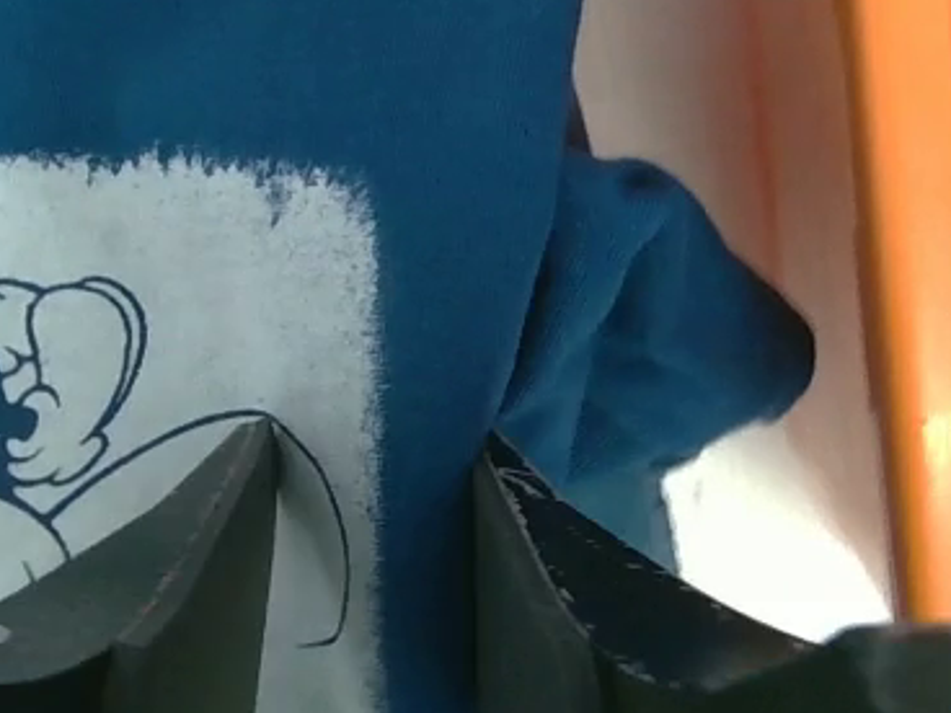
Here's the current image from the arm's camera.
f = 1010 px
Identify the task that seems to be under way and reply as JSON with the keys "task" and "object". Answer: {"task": "handling or folding a garment", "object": "blue printed fabric, likely a t-shirt"}
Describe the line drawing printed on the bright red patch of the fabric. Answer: The patch is white or pale grey rather than red, and it carries a partly visible cartoon-like drawing in dark lines.
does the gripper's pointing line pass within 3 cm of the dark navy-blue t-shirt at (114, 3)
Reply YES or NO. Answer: NO
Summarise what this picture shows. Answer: A close-up shows blue fabric with a rough-edged pale patch bearing a dark cartoon-like line drawing, with dark gripper fingers at the bottom and a blurry orange edge on the right.
